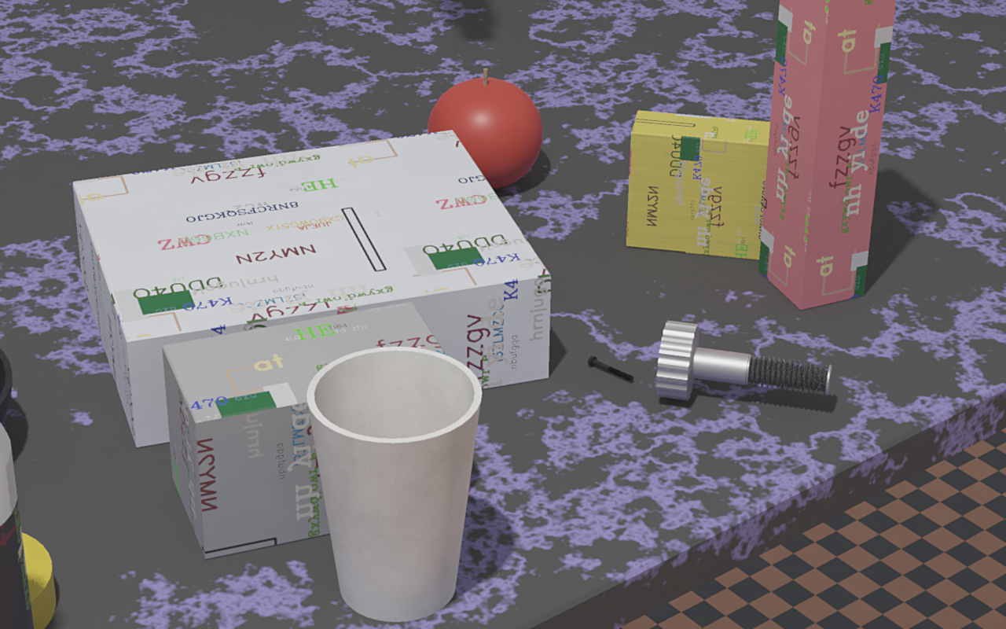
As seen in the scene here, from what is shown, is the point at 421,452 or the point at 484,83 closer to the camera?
the point at 421,452

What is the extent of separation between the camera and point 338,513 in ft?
3.120

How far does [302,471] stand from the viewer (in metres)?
1.005

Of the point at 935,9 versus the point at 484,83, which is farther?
the point at 935,9

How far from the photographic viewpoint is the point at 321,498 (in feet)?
3.336

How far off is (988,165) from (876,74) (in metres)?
0.231

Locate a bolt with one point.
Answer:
(596, 362)

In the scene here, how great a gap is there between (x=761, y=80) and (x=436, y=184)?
33.7 centimetres

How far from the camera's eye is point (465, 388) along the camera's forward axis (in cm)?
96.0

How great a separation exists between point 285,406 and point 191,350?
6.4cm

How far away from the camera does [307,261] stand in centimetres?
111.9

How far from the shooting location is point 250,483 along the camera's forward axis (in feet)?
3.277

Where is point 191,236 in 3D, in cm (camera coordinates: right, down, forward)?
(-15.8, -4.0, 114.0)

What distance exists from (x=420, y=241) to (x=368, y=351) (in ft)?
0.571

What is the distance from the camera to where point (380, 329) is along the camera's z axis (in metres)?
1.039

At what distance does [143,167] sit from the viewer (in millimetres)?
1335

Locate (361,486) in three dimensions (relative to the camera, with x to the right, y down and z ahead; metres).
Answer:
(-0.059, 0.071, 0.931)

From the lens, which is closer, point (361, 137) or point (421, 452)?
point (421, 452)
